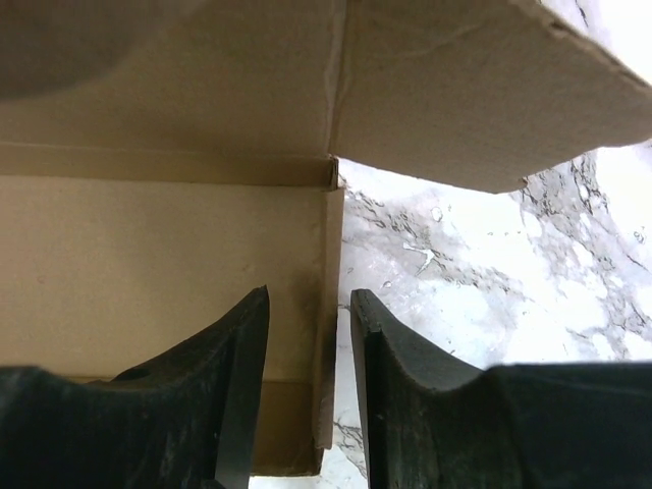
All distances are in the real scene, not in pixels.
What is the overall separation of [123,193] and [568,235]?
204 millimetres

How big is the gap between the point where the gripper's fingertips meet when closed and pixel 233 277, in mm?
45

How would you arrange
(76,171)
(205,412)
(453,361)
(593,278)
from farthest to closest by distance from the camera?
1. (593,278)
2. (76,171)
3. (453,361)
4. (205,412)

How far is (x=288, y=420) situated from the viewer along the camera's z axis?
17.3 cm

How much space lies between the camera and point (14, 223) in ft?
0.56

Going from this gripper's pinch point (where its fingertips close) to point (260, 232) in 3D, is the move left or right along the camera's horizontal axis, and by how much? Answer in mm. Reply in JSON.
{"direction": "left", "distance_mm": 23}

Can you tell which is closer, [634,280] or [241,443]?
[241,443]

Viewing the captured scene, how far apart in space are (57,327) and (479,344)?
0.19 m

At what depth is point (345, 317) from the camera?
0.19 m

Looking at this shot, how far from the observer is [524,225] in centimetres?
18.7

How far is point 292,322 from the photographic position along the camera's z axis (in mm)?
182

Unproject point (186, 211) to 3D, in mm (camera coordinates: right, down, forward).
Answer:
(-61, -15, 174)

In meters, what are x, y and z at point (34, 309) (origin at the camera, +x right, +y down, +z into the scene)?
(-0.129, 0.028, 0.175)

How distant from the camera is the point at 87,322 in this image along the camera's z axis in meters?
0.18

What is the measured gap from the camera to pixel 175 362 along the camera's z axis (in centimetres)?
8.0

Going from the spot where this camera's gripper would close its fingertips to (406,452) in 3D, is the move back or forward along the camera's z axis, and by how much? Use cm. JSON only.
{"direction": "back", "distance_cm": 8.9}

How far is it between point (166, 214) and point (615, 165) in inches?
8.17

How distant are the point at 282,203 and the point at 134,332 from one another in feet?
0.29

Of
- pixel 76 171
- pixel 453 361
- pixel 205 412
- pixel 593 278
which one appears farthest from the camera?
pixel 593 278

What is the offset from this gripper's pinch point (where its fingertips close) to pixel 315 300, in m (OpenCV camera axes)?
(0.001, 0.006, 0.032)

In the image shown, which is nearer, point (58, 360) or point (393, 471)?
point (393, 471)

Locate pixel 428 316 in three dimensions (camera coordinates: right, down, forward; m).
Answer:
(0.047, 0.033, 0.190)

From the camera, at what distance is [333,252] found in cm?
16.5

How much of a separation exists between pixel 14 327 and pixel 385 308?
166mm

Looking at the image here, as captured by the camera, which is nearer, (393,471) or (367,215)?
(393,471)

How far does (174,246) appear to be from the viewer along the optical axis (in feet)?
0.57

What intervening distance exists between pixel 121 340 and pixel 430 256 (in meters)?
0.14
